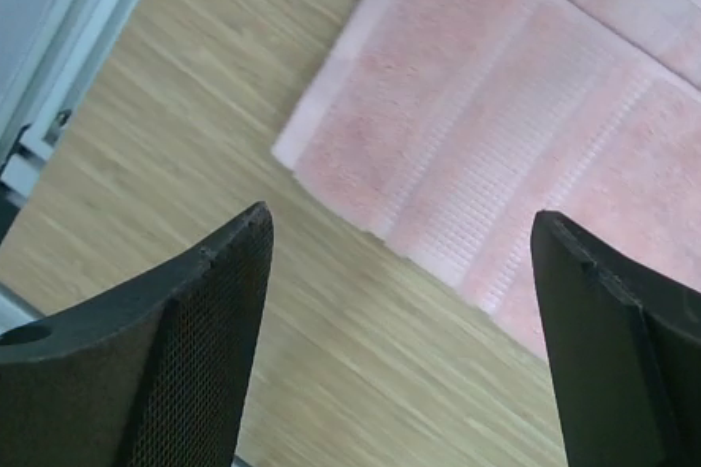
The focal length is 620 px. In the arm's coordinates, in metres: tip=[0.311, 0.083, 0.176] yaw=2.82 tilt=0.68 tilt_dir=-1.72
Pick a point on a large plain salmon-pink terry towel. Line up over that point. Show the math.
Large plain salmon-pink terry towel: at (470, 103)
Spot straight below the gripper: (457, 115)
Error right in the image: about 0.006 m
Error up in the image: about 0.006 m
Image right, in the arm's axes = (cos(yaw), sin(yaw)) = (cos(2.82), sin(2.82)) = (-0.949, 0.316)
Image up, in the arm's axes = (-sin(yaw), cos(yaw)) = (-0.316, -0.949)
Move = error right * image right + error up * image up = 0.006 * (-0.949, 0.316) + 0.006 * (-0.316, -0.949) = (-0.008, -0.004) m
Target = tip + move = (0.311, 0.083) + (-0.008, -0.004) = (0.303, 0.079) m
Distance to move = sqrt((-0.008)^2 + (-0.004)^2) = 0.009 m
Already lined up (within 0.02 m)? 0.009 < 0.02, so yes
